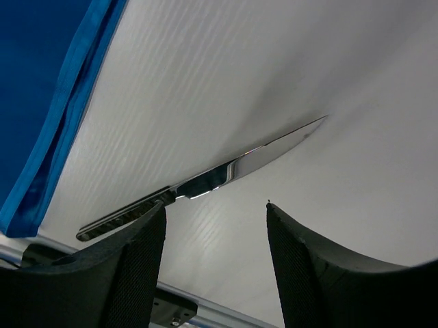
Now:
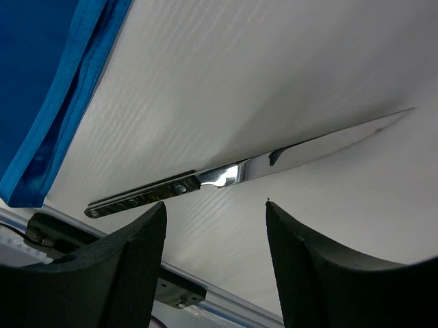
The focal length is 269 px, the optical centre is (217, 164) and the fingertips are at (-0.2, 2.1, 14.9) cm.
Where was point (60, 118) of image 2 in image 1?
[51, 152]
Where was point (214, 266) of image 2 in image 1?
[201, 278]
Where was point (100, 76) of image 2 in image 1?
[84, 114]
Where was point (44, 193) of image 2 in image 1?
[38, 222]
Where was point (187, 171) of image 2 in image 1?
[163, 188]
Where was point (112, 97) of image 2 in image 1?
[94, 130]
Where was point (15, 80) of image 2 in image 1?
[13, 124]
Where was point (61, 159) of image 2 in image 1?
[52, 189]
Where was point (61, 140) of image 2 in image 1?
[53, 171]
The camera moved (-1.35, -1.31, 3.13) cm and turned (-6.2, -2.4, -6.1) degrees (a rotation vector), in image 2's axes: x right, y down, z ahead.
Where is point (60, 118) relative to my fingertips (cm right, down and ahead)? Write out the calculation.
Match in image 1: (51, 152)
Lens distortion: small
Corrected for the turn = (51, 152) rotated by (6.2, 2.4, 6.1) degrees = (68, 106)
Parallax in y = 106 − 118 = -12 px
Pixels from centre = 106 − 164 = -58 px
Depth = (focal length × move down − pixels from centre × move ahead) / parallax = (269 × (-1.31) − (-58) × 3.13) / (-12) = (-352.39 − (-181.54)) / (-12) = -170.85 / (-12) = 14.2 cm
Right of the camera = (x − centre x) × depth / focal length = (60 − 217) × 14.2 / 269 = -8.3 cm
Down from the camera = (y − centre y) × depth / focal length = (118 − 164) × 14.2 / 269 = -2.4 cm
From the fingertips = (right, down, depth) − fingertips = (-8.3, -2.4, 14.2) − (-0.2, 2.1, 14.9) = (-8.1, -4.5, -0.7) cm
Between the fingers? no
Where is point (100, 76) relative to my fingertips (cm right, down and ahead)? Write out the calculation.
Match in image 1: (84, 114)
Lens distortion: small
Corrected for the turn = (84, 114) rotated by (6.2, 2.4, 6.1) degrees = (102, 71)
Parallax in y = 71 − 76 = -5 px, too small to triangulate
Estimated depth ≈ 13.9 cm
Right of the camera = (x − centre x) × depth / focal length = (100 − 217) × 13.9 / 269 = -6.0 cm
Down from the camera = (y − centre y) × depth / focal length = (76 − 164) × 13.9 / 269 = -4.5 cm
From the fingertips = (right, down, depth) − fingertips = (-6.0, -4.5, 13.9) − (-0.2, 2.1, 14.9) = (-5.8, -6.6, -1.0) cm
Between the fingers? no
